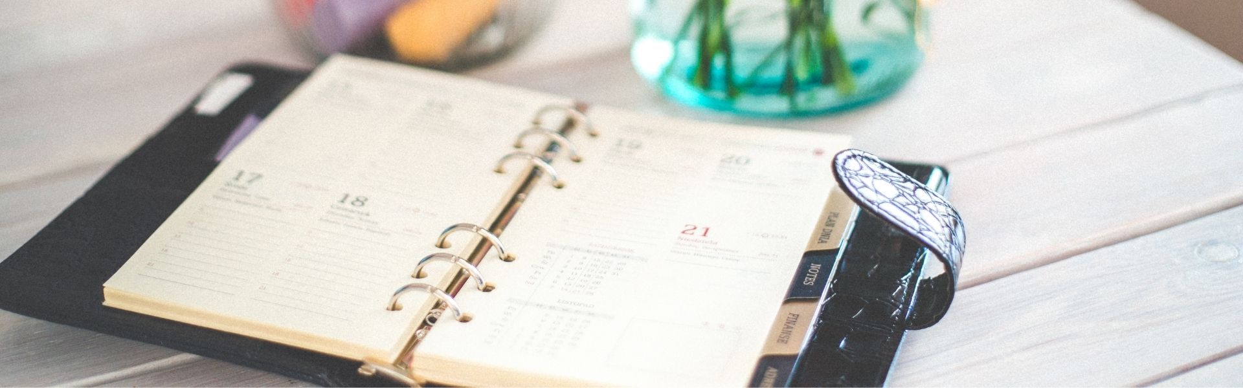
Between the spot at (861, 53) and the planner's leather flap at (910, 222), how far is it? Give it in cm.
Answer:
My estimate is 14.6 centimetres.
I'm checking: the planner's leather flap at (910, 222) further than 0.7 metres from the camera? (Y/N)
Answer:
N
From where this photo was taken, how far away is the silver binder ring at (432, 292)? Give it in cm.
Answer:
Estimated at 42.6 centimetres.
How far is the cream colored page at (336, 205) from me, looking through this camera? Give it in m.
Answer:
0.479 metres, roughly.
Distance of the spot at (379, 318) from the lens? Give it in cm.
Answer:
Around 42.5 centimetres.
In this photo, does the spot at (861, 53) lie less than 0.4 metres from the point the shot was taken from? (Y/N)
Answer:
N
